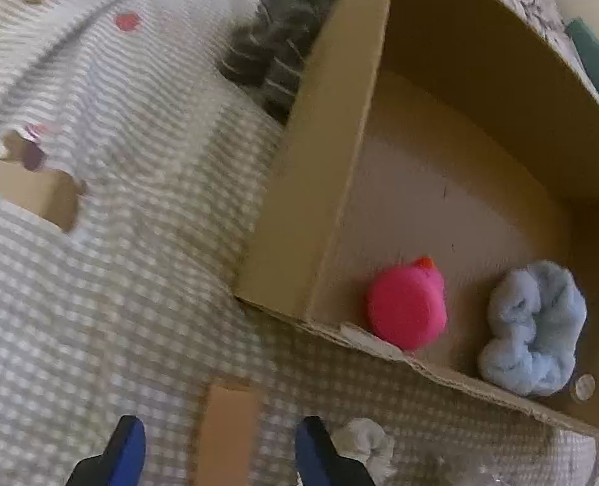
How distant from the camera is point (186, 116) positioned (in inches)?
8.83

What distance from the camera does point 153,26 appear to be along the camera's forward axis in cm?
24.9

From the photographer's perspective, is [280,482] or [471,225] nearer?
[280,482]

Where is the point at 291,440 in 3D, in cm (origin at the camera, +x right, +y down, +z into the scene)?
(-0.1, 8.8, 15.8)

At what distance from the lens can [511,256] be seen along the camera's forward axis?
0.267 meters

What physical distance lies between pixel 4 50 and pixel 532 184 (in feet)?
1.358

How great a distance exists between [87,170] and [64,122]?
0.038 meters

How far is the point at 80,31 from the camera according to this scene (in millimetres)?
216

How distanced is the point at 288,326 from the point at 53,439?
11.9 centimetres

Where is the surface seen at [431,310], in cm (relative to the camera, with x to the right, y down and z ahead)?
(7.0, 3.2, 19.2)

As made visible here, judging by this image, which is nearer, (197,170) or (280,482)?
(280,482)

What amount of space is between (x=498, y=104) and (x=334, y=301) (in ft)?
0.589

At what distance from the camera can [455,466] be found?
0.170 meters

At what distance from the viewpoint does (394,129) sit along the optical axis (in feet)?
0.786

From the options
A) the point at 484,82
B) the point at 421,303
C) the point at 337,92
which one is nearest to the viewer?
the point at 337,92

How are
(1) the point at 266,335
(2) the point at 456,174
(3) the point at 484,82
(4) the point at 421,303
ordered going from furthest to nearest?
1. (2) the point at 456,174
2. (3) the point at 484,82
3. (4) the point at 421,303
4. (1) the point at 266,335

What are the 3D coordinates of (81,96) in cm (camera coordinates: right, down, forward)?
(-12.1, -9.3, 19.2)

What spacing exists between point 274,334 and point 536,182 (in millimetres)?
265

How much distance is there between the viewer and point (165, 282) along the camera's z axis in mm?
160

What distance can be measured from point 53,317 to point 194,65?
0.195m

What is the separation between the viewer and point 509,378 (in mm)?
220

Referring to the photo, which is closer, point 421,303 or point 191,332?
point 191,332

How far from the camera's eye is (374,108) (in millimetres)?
236
